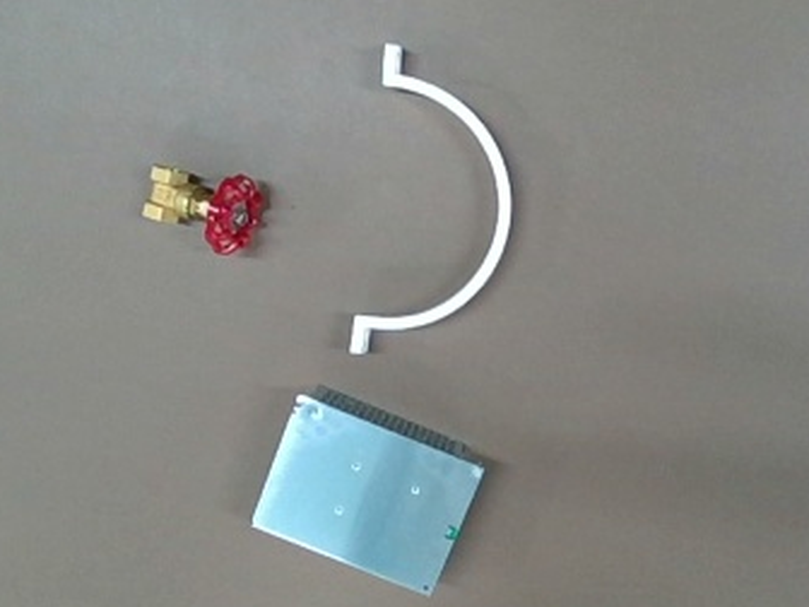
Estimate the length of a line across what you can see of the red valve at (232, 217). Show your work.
Physical size ≈ 5.1 cm
Opposite edges: (216, 250), (252, 179)
Size in the image = √((252 - 216)² + (250 - 179)²) = 80 px
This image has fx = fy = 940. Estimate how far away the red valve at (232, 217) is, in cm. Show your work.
Depth = focal length · physical size / size in the image = 940 · 5.1 / 80 = 59.9 cm
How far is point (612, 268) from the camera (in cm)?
61.5
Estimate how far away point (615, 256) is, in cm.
61.4
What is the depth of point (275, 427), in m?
0.647
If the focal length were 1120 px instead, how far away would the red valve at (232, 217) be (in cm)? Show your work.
Depth = focal length · physical size / size in the image = 1120 · 5.1 / 80 = 71.4 cm
